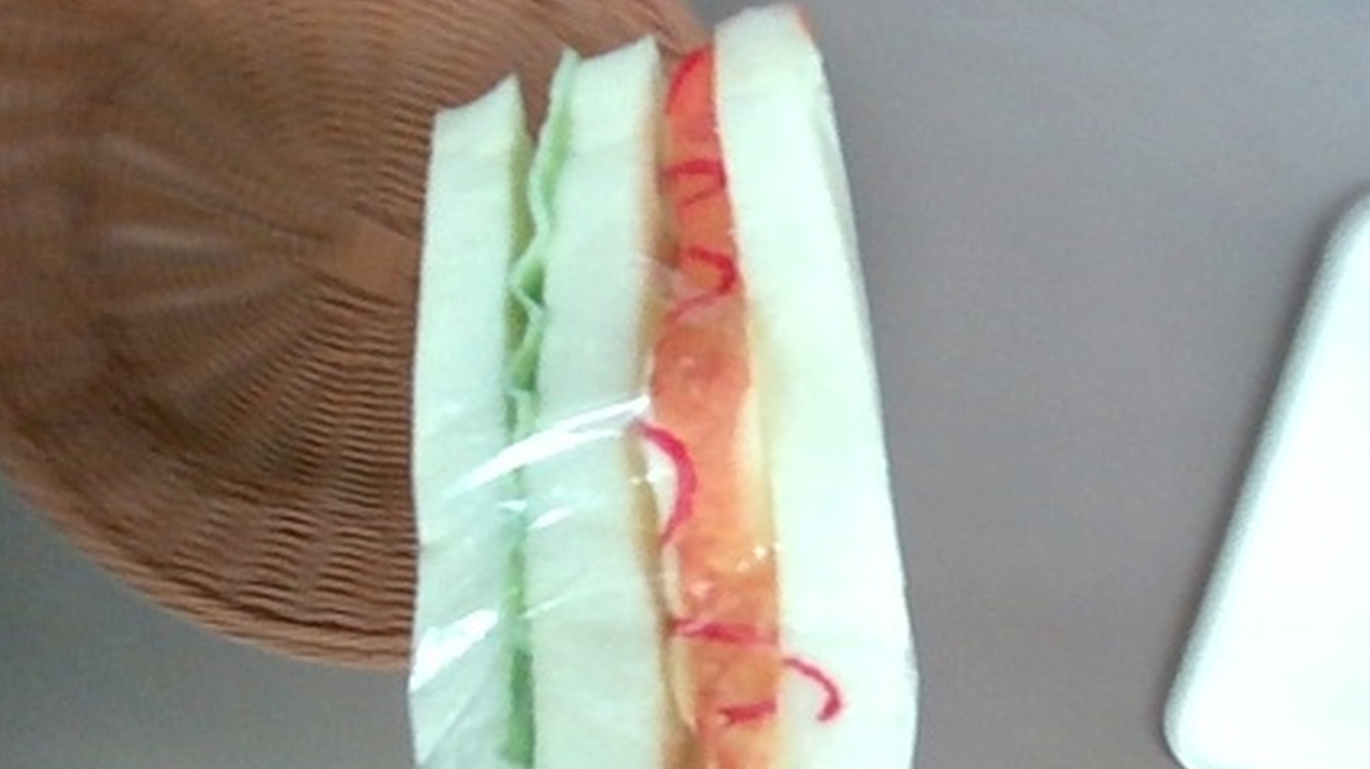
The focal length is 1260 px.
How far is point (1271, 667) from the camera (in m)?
0.53
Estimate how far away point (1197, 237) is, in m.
0.47
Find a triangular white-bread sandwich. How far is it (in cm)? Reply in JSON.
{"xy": [670, 693], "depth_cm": 12.2}
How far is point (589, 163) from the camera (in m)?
0.15
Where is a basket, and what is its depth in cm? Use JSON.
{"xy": [182, 69], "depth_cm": 43.5}
